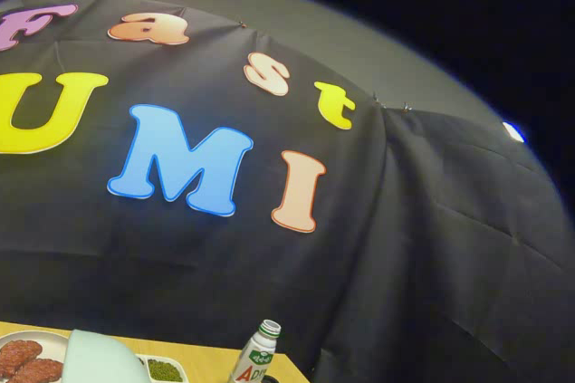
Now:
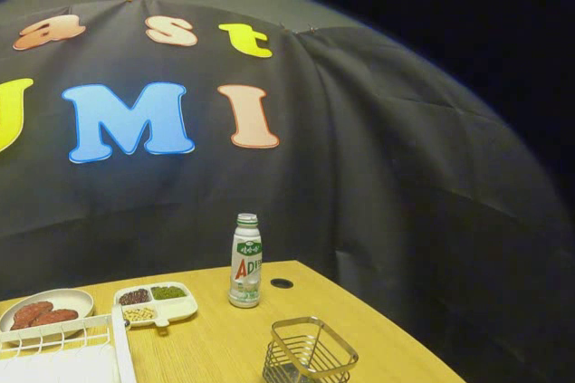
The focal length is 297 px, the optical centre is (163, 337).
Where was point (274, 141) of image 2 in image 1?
[311, 226]
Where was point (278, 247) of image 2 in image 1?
hidden
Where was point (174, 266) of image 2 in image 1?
[168, 332]
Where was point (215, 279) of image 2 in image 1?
[209, 364]
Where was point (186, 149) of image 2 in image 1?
[224, 212]
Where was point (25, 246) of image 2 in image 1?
[26, 267]
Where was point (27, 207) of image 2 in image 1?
[43, 226]
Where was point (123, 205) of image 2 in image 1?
[141, 255]
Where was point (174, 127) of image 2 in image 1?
[224, 184]
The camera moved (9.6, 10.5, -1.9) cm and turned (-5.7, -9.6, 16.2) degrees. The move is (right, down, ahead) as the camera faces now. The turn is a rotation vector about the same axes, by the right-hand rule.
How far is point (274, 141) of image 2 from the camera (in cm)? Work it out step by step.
Same point in image 1: (311, 226)
Lens distortion: too large to triangulate
Estimated depth ≈ 68.8 cm
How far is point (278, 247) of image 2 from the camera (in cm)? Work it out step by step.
Same point in image 1: hidden, so can't triangulate
Estimated depth ≈ 89.1 cm
